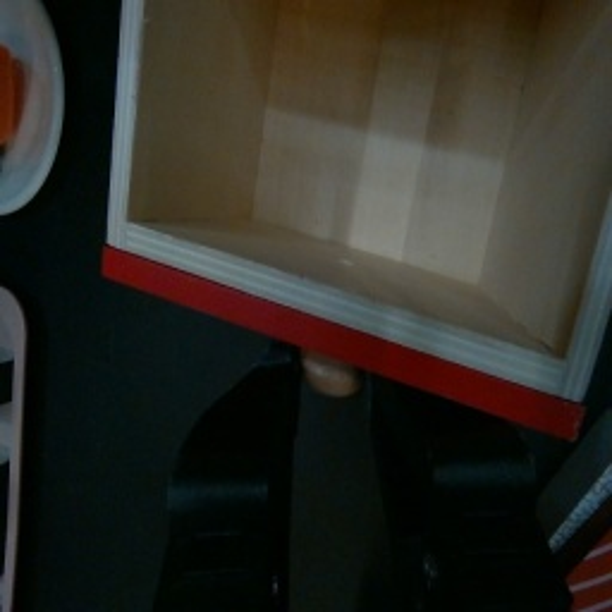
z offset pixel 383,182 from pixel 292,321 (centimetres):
7.3
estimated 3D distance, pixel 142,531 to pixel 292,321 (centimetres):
18.0
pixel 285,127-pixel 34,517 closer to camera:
pixel 285,127
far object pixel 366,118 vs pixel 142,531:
pixel 142,531
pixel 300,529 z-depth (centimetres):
18.8
